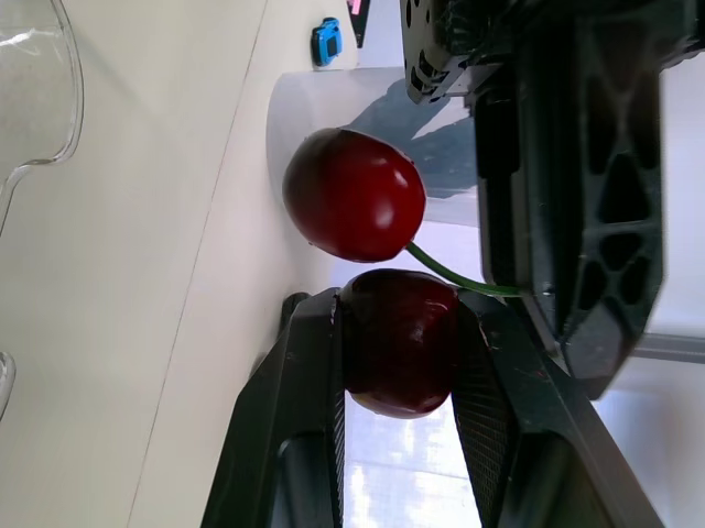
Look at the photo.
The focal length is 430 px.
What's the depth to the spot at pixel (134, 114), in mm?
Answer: 245 millimeters.
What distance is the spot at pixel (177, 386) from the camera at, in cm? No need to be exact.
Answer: 30 centimeters.
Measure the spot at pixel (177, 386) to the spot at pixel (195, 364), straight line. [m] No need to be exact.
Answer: 0.02 meters.
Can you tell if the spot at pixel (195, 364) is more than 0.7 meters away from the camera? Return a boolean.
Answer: False
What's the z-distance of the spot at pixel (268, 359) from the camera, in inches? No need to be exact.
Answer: 3 inches.
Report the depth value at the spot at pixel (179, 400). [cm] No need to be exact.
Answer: 30 centimeters.
